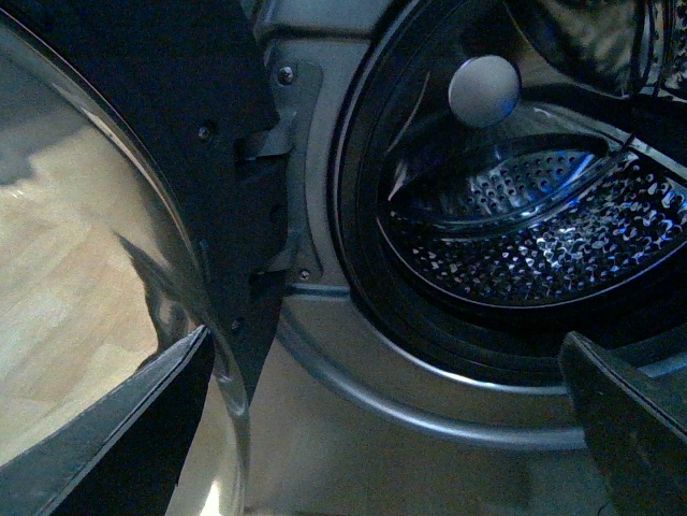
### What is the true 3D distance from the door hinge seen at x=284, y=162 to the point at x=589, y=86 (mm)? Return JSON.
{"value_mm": 557}

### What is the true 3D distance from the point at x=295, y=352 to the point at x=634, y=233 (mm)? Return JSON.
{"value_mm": 471}

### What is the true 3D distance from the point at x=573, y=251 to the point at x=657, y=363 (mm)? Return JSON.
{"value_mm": 210}

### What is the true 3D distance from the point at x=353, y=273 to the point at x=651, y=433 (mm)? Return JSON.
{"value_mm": 287}

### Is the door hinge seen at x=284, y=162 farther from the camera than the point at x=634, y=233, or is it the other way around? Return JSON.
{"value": "point at x=634, y=233"}

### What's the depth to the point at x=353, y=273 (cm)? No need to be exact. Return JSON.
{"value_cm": 36}

